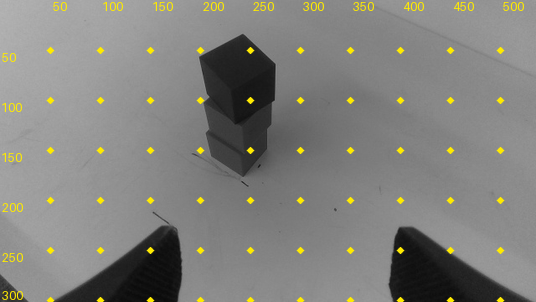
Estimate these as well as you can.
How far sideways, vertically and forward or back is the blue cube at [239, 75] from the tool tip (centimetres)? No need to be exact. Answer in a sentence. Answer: The move is 3 centimeters left, 2 centimeters up and 23 centimeters forward.
